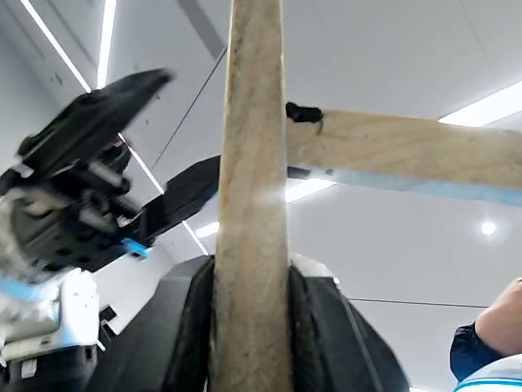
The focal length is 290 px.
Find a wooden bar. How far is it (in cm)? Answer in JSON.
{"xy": [387, 152], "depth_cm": 10.5}
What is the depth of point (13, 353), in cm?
20.9
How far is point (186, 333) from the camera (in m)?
0.06
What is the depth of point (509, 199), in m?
0.10
